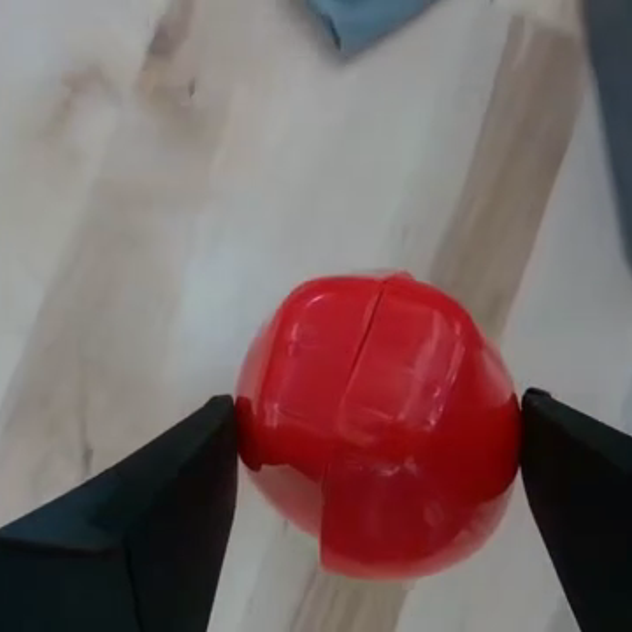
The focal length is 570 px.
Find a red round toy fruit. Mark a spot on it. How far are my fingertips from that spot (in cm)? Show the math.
Where the fingertips would meet: at (376, 421), depth ≈ 11.0 cm
Red round toy fruit: at (378, 409), depth ≈ 8.3 cm
Forward = object depth − fingertip depth = 8.3 − 11.0 = -2.7 cm
Right of the fingertips ≈ -0.2 cm
Down from the fingertips ≈ -0.6 cm
Distance = √(forward² + right² + down²) = √((-2.7)² + (-0.2)² + (-0.6)²) = 2.8 cm
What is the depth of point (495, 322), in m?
0.173
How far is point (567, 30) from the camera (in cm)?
17.9
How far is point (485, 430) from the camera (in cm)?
9.0
